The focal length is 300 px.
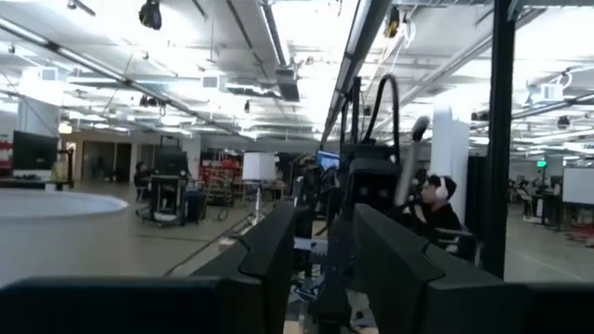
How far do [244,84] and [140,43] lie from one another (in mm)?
1571

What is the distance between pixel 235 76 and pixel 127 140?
2520mm

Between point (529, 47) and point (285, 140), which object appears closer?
point (529, 47)

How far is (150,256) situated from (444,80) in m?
4.681

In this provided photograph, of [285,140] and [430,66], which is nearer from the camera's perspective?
[430,66]

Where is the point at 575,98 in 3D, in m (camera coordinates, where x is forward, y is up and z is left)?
(4.366, 1.040, -4.068)

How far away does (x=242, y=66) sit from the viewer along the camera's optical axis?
4.516 meters

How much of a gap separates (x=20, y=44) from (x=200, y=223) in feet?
11.936

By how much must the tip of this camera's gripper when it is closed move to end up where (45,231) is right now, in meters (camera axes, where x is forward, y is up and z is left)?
(0.069, -0.018, 0.162)

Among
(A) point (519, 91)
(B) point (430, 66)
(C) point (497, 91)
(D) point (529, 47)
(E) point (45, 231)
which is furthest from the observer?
(A) point (519, 91)

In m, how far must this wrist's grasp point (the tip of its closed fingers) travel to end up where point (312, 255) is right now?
0.186

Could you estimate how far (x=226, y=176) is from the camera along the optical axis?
18.722 ft

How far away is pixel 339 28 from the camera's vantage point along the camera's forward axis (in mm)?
3312

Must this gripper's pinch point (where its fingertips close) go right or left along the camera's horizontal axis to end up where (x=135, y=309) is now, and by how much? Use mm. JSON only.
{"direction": "left", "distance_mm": 29}

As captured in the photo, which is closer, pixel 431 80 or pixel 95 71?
pixel 431 80

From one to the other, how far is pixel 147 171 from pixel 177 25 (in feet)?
10.007

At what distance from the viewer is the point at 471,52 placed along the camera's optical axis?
3360 millimetres

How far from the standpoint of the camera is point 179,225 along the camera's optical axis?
5272 mm

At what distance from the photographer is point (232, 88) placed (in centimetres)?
490.0

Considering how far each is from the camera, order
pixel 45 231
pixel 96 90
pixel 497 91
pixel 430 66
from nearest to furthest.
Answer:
pixel 45 231
pixel 497 91
pixel 430 66
pixel 96 90

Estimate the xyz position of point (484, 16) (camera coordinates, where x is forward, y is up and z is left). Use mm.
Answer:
(2886, 1490, -1798)

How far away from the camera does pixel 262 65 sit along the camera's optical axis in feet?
14.619

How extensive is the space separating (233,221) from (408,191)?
5.679 meters

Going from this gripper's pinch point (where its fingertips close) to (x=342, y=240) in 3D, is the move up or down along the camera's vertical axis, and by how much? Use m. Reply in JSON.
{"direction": "down", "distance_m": 0.044}

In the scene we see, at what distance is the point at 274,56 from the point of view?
4.096 metres

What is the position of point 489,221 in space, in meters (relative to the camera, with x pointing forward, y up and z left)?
(0.672, -0.117, -0.430)

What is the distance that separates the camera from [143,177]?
18.473ft
